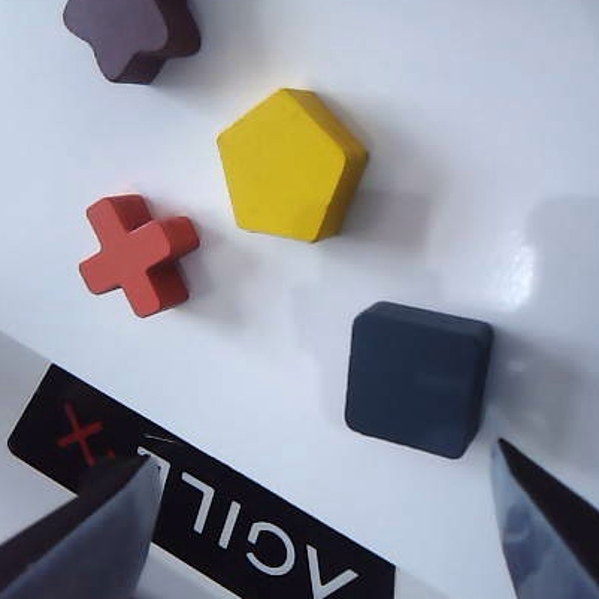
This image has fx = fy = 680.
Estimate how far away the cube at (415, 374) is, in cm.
16.8
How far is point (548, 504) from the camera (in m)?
0.097
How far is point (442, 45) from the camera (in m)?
0.149
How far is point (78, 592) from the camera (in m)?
0.089
